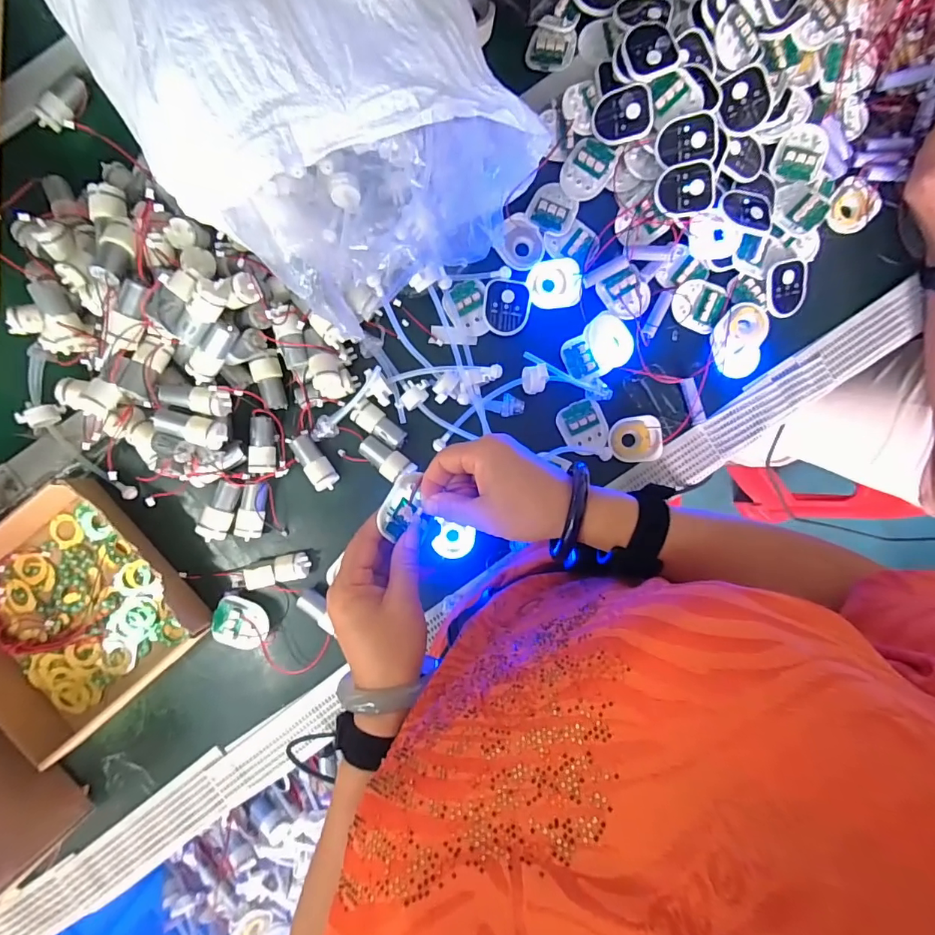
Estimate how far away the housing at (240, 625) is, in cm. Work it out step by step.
Edge pixels: (211, 624), (270, 624)
Physical span ≈ 6.3 cm
Apparent span = 270 − 211 = 59 px
Focal length ≈ 480 px
Distance from the camera = focal length × physical span ÷ apparent span = 480 × 6.3 ÷ 59 = 51.3 cm
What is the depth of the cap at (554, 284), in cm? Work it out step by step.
Edge pixels: (525, 283), (582, 283)
Physical span ≈ 6.1 cm
Apparent span = 582 − 525 = 57 px
Distance from the camera = focal length × physical span ÷ apparent span = 480 × 6.1 ÷ 57 = 51.4 cm
